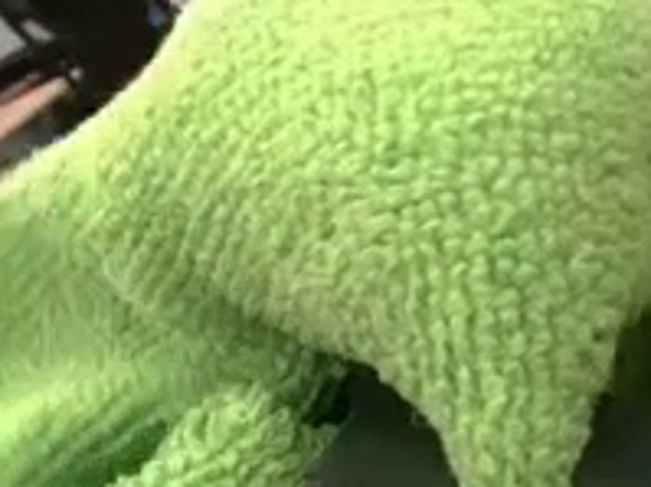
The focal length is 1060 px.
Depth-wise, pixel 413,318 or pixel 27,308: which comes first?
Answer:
Pixel 413,318
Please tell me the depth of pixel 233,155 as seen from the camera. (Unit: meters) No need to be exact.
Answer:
0.09 m
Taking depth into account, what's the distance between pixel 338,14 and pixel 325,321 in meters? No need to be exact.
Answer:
0.03 m
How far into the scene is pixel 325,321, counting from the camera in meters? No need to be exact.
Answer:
0.09 m
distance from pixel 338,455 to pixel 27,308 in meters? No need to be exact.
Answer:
0.04 m
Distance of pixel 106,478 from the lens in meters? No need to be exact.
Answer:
0.10 m
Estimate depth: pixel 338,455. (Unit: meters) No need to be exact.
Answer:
0.08 m
